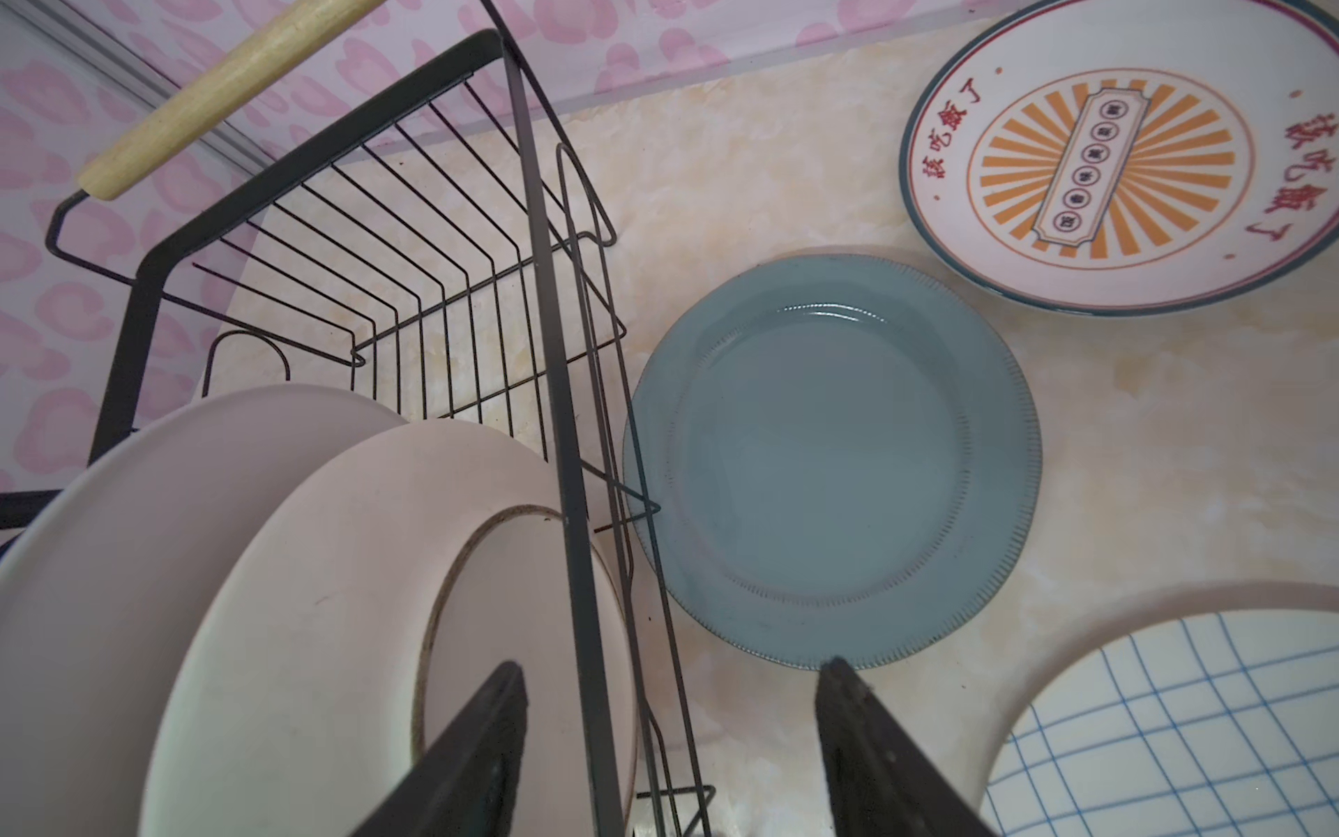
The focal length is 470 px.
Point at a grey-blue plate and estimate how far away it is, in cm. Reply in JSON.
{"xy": [834, 411], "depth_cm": 28.0}
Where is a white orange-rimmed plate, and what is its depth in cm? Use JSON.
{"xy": [1123, 144], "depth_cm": 26.1}
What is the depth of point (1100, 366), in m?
0.242
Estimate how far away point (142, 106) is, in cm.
55.7
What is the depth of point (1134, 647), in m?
0.201
